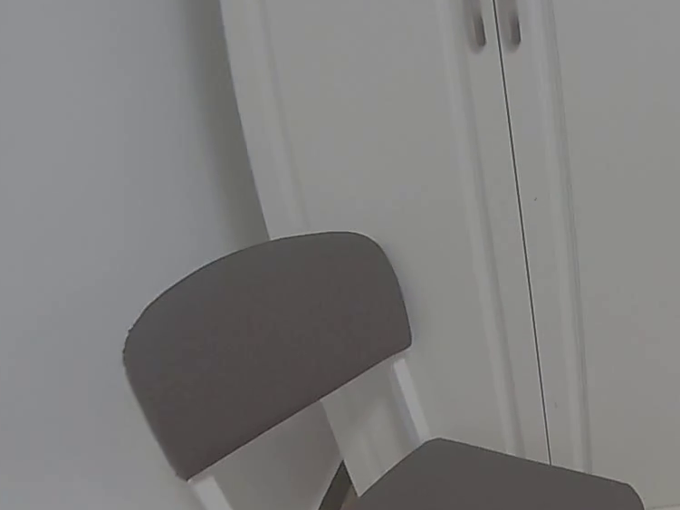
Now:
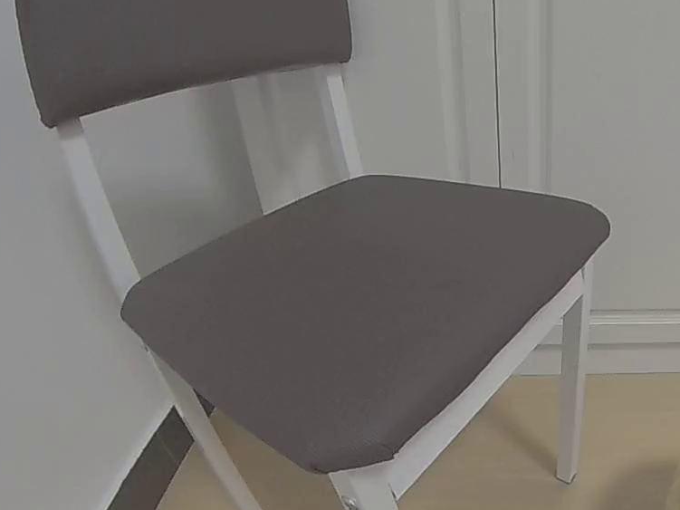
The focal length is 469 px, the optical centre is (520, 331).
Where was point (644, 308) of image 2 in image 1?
[677, 502]
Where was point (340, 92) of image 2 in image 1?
[403, 369]
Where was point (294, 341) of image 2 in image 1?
out of view
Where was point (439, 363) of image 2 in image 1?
out of view
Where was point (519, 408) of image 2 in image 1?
out of view
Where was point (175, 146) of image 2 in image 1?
hidden
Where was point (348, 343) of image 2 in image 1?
out of view
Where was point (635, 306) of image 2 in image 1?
[669, 501]
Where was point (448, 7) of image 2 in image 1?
[491, 295]
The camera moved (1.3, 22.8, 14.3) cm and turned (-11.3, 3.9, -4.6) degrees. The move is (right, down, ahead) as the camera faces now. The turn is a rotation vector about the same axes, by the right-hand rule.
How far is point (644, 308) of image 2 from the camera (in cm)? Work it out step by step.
Match in image 1: (677, 502)
Lens distortion: too large to triangulate
Depth by eye ≈ 82.8 cm
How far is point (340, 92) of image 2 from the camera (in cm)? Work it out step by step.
Match in image 1: (403, 369)
Lens distortion: too large to triangulate
Depth by eye ≈ 56.8 cm
